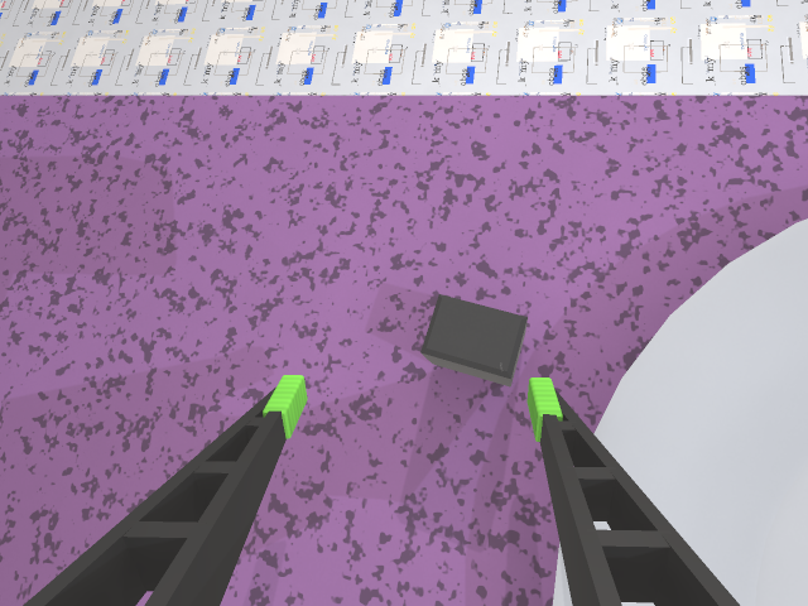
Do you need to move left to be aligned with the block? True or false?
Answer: False
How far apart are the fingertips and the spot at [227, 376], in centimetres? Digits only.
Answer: 7.1
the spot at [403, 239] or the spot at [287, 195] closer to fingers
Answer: spot at [403, 239]
